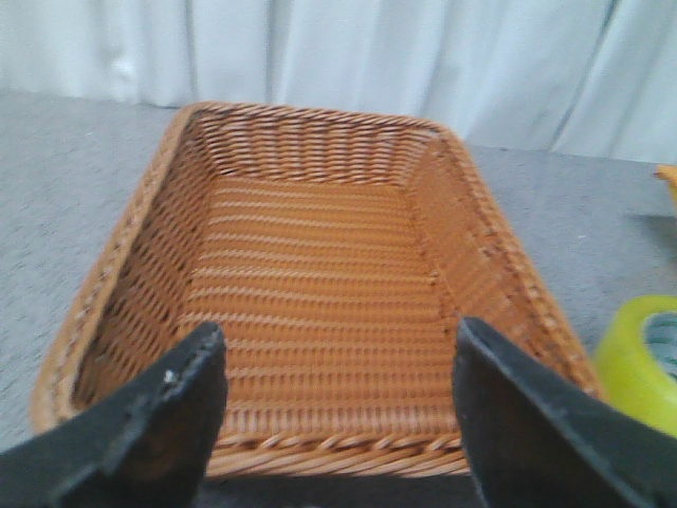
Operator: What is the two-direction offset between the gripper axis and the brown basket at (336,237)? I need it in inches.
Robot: right: 0.1 inches; down: 2.9 inches
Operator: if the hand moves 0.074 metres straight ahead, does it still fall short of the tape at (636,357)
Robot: yes
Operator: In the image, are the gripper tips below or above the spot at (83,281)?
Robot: below
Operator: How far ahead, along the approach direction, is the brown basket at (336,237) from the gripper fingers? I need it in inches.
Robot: approx. 11.1 inches
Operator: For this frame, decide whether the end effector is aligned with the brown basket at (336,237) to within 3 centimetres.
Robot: no
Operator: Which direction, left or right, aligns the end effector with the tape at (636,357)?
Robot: right
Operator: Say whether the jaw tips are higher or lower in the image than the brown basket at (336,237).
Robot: lower
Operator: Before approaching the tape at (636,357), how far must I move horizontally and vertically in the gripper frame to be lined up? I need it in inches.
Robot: right: 6.8 inches; down: 4.0 inches
